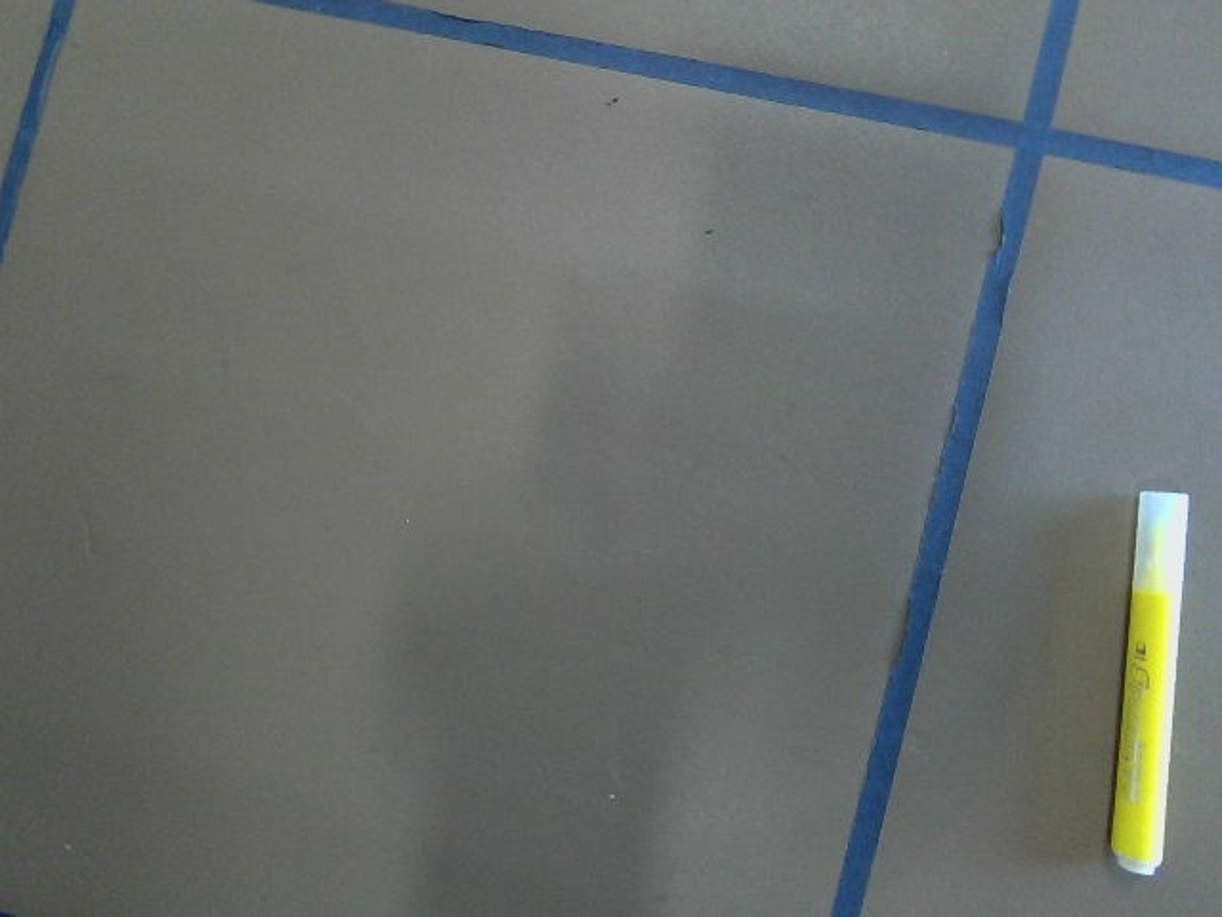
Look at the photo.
the yellow pen longest visible dimension = 13.1 cm.
